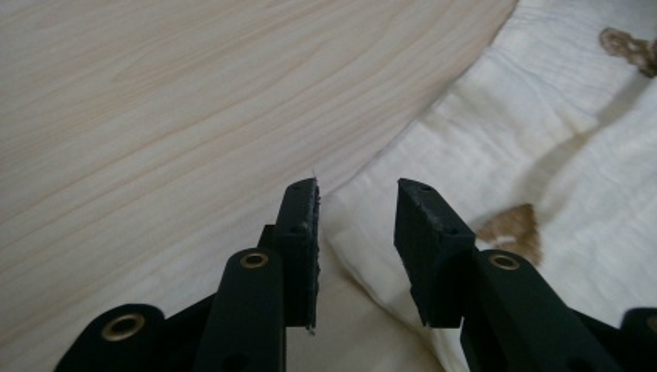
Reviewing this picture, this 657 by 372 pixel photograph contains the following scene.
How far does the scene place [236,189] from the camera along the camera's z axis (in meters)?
0.154

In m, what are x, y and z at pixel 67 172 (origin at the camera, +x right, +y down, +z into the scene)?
(-0.122, -0.006, 0.157)

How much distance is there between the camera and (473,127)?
17.0 centimetres

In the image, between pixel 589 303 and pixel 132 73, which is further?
pixel 132 73

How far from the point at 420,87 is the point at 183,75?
13.0 cm

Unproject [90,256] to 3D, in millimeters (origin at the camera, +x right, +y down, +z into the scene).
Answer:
(-99, 30, 140)

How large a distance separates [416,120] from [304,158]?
0.061 meters

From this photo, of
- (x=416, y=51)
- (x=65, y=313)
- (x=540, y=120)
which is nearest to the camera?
(x=65, y=313)

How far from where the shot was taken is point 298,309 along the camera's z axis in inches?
3.09

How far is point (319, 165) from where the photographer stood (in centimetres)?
16.0

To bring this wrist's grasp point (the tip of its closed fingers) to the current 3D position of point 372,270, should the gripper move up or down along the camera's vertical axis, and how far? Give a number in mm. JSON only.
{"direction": "down", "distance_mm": 28}

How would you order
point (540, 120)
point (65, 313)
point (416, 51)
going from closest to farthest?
point (65, 313) < point (540, 120) < point (416, 51)

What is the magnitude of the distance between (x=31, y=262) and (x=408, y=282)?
156mm

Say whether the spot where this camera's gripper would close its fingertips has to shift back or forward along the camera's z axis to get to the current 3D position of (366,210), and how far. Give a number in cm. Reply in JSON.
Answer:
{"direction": "forward", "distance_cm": 3.7}

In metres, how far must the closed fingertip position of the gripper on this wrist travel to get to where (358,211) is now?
0.037

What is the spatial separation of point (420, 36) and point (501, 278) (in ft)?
0.570

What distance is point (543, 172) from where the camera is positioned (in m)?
0.159

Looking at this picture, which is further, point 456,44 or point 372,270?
point 456,44

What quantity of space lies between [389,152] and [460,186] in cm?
3.7

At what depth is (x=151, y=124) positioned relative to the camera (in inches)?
6.66

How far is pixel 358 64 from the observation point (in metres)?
0.189

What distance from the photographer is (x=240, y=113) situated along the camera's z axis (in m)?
0.173

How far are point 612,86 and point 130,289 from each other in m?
0.260

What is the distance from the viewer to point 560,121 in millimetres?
172

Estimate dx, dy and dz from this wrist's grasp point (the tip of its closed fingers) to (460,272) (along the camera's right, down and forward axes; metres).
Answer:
(0.019, 0.013, -0.038)

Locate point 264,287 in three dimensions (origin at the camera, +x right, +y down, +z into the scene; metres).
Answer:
(-0.012, 0.019, 0.062)

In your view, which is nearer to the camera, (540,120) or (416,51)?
(540,120)
